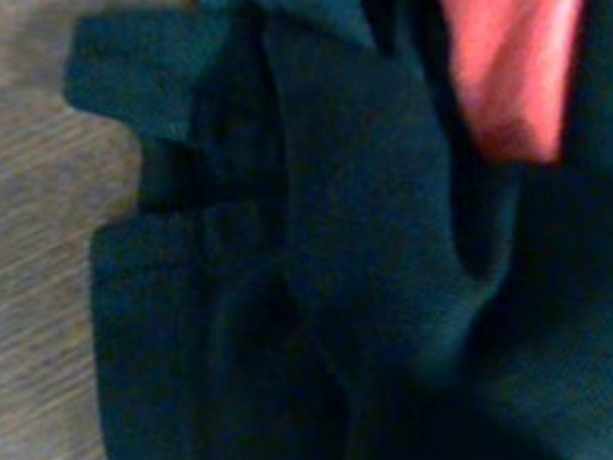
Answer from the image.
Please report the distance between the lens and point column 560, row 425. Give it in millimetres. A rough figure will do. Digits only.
80

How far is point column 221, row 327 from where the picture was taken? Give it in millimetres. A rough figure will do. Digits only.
108

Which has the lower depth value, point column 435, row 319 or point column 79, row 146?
point column 435, row 319

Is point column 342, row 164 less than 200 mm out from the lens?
Yep

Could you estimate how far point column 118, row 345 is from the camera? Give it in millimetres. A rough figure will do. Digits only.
114

